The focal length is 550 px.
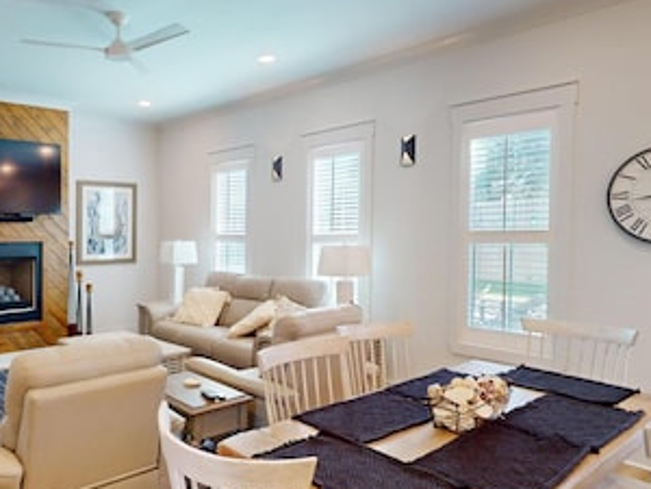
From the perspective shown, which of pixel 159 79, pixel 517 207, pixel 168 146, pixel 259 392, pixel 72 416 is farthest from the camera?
pixel 168 146

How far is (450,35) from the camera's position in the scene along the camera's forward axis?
432 centimetres

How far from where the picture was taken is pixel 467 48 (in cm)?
437

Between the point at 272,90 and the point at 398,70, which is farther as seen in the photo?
the point at 272,90

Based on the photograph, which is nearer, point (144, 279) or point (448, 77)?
point (448, 77)

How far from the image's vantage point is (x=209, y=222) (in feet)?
21.3

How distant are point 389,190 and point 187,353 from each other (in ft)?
7.08

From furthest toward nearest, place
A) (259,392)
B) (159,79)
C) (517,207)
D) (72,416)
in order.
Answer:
1. (159,79)
2. (517,207)
3. (259,392)
4. (72,416)

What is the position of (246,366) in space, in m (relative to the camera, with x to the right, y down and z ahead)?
(-0.69, 1.01, 4.53)

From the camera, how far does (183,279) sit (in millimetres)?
6796

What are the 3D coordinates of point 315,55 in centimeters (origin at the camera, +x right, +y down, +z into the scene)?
(-12, -157, 465)

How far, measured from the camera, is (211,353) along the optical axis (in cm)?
485

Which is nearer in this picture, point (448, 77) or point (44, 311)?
point (448, 77)

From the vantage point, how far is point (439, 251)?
14.8 feet

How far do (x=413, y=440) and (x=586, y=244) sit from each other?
8.22ft

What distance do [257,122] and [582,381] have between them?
13.7 feet

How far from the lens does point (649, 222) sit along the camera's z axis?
368 cm

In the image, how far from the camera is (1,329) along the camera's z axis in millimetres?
5265

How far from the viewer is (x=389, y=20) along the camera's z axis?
157 inches

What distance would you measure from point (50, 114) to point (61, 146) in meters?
0.37

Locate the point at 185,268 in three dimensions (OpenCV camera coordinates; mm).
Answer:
(-1833, 305, 6833)

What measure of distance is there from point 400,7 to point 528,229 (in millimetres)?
1740

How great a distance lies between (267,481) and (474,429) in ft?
3.49
